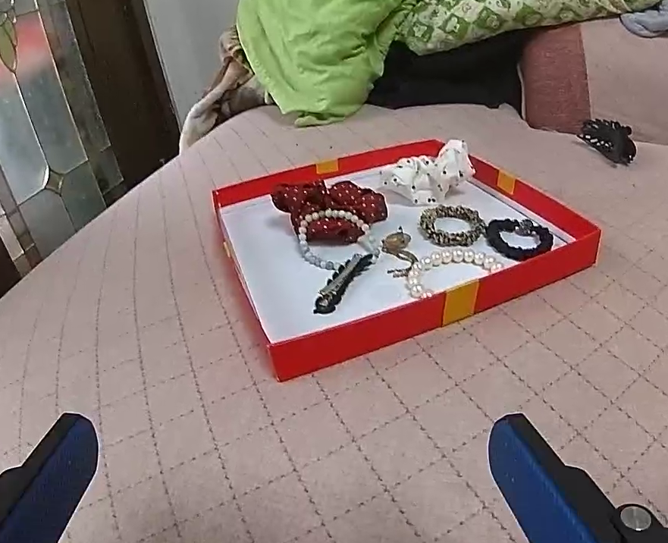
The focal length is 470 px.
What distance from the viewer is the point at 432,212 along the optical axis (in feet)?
1.316

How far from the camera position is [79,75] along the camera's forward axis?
2.821 feet

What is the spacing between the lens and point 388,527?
0.615 ft

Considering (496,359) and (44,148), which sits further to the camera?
(44,148)

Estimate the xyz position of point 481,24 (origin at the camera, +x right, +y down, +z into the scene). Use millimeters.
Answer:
(236, -382, 628)

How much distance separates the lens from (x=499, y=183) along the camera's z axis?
0.433 m

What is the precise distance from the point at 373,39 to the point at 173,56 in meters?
0.638

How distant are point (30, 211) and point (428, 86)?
2.597ft

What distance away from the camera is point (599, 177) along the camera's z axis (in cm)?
46.8

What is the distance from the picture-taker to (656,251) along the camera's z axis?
33.8 cm

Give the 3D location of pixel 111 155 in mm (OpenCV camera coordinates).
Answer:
(-514, -274, 977)

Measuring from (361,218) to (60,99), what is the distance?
2.668 feet

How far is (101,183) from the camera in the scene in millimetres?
963

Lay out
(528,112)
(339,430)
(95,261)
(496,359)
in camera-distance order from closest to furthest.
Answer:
(339,430) < (496,359) < (95,261) < (528,112)

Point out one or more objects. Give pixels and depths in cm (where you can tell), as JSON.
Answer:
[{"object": "bronze bracelet", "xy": [450, 224]}, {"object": "white spotted scrunchie", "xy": [431, 174], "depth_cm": 42.6}, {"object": "red tray", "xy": [517, 286], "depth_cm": 30.7}, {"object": "black bracelet", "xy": [517, 238]}, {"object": "red scrunchie", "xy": [337, 203], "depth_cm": 41.1}, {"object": "pearl bracelet", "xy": [450, 269]}]

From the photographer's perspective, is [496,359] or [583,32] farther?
[583,32]

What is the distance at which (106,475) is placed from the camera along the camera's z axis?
22.7cm

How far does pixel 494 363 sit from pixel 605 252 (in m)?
0.172
